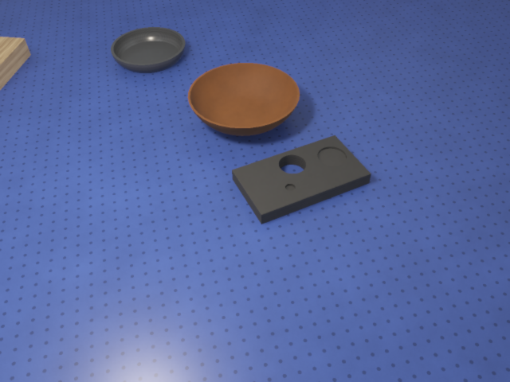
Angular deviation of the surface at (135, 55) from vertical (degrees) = 90°
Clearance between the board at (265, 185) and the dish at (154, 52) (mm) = 261 millimeters
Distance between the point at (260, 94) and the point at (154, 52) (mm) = 219 millimeters
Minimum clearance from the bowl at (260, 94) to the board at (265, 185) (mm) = 37 millimeters
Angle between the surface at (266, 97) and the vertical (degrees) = 57°
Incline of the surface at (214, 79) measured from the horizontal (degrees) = 60°
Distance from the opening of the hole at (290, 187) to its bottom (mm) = 3 millimeters
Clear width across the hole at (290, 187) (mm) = 12 millimeters
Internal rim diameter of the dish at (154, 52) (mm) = 110 millimeters
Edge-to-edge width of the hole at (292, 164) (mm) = 34 millimeters
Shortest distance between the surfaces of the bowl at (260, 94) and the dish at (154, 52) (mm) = 93 millimeters
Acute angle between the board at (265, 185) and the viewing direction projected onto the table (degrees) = 65°
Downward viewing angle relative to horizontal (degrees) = 46°
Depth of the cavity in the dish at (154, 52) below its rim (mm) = 19 millimeters
